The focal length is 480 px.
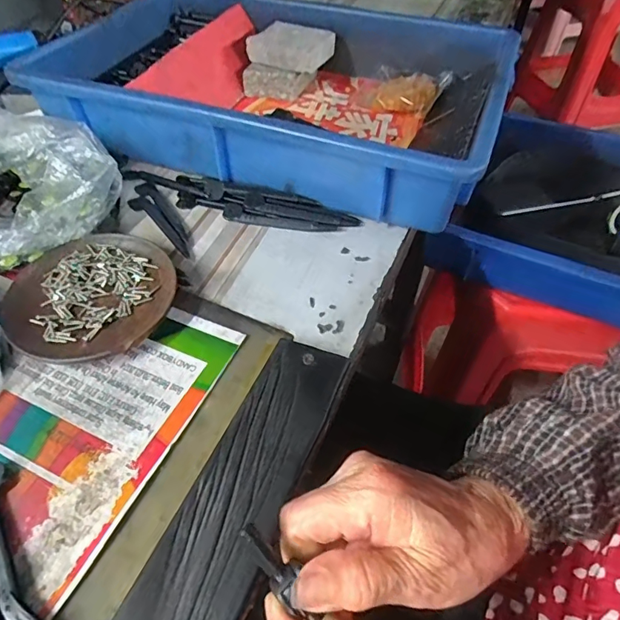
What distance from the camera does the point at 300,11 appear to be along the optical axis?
0.60 meters

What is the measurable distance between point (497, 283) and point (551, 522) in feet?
1.10

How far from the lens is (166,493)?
26.0cm

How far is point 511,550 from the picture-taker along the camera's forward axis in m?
0.22

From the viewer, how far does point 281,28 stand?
57.3cm

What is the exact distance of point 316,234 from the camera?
0.41m

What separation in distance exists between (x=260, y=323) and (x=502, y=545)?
19.8cm

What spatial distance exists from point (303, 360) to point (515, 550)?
15.1 centimetres

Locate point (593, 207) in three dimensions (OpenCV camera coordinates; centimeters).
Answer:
(34.6, -12.5, 58.2)

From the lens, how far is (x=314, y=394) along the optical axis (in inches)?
11.56

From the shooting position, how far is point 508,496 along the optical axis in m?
0.24

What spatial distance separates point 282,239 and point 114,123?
204 mm

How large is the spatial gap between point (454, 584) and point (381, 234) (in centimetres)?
27.4

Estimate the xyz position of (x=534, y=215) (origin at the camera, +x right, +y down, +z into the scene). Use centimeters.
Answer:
(26.6, -11.2, 56.7)

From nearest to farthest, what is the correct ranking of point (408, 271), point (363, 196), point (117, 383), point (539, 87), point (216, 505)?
point (216, 505), point (117, 383), point (363, 196), point (408, 271), point (539, 87)

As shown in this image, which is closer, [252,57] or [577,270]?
[577,270]

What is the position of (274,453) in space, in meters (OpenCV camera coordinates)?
(-0.020, 0.079, 0.267)

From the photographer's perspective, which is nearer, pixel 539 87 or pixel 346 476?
pixel 346 476

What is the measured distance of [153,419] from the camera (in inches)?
11.36

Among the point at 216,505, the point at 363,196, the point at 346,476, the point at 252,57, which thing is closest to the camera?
the point at 346,476

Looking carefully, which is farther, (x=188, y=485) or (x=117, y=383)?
(x=117, y=383)

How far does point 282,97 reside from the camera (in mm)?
568

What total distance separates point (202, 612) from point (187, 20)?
0.68 metres
